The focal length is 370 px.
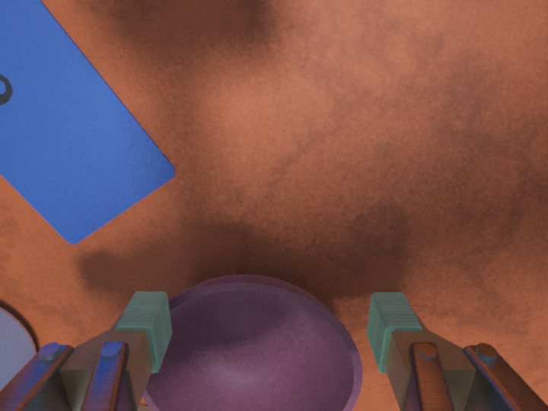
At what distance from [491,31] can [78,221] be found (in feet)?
0.497

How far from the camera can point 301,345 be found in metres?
0.152

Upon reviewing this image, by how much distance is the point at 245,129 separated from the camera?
0.122 m

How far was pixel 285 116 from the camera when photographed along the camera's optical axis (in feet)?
0.394

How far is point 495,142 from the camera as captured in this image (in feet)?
0.395

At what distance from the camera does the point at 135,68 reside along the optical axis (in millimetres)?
116

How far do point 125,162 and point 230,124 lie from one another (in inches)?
1.54

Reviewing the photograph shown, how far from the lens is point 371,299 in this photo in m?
0.115

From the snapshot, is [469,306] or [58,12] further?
[469,306]

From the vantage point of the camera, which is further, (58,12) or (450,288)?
(450,288)

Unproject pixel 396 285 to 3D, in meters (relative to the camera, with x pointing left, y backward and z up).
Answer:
(-0.048, -0.144, -0.031)

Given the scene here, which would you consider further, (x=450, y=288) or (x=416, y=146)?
(x=450, y=288)

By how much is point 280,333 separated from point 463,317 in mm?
75

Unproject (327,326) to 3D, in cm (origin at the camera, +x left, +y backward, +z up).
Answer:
(-2.0, -13.6, -4.5)

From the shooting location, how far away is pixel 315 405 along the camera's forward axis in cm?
14.6

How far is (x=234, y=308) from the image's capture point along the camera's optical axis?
147 millimetres

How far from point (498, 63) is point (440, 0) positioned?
2.6 cm
